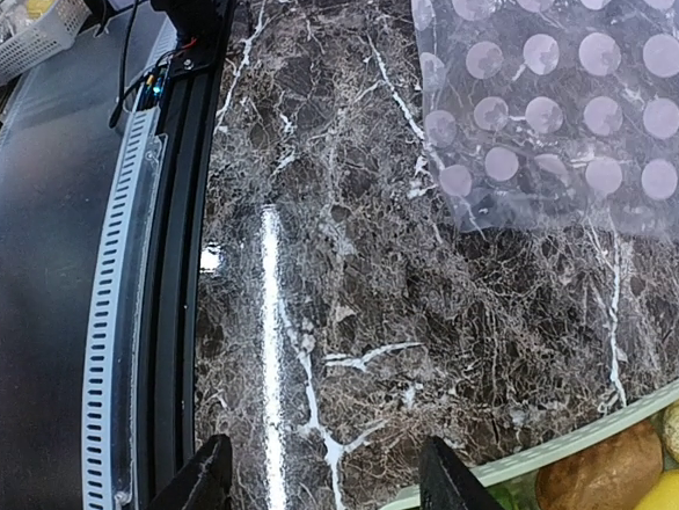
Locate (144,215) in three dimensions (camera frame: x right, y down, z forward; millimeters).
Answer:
(-198, -41, 368)

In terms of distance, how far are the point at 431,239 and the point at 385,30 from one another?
27.3 cm

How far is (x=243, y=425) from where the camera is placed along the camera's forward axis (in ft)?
0.907

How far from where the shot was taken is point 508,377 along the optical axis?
0.257m

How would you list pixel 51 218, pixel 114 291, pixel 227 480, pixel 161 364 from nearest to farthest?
pixel 227 480, pixel 161 364, pixel 114 291, pixel 51 218

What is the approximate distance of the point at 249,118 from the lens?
39.3cm

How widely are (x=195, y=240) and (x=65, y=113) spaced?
1.256ft

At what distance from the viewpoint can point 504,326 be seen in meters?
0.271

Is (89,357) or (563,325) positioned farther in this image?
(89,357)

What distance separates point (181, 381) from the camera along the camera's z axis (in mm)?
298

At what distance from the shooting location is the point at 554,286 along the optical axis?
0.900 ft

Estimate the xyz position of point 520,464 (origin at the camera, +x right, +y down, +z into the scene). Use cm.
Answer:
(9.2, 10.5, 16.8)

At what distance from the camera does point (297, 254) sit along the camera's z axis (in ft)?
1.060

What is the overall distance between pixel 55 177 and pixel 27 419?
30.9cm

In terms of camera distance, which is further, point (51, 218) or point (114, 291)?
point (51, 218)

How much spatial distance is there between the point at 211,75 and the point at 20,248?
1.093ft

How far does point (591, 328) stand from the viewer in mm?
257

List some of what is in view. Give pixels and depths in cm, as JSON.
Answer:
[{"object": "brown potato", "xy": [601, 476], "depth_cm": 17.3}]
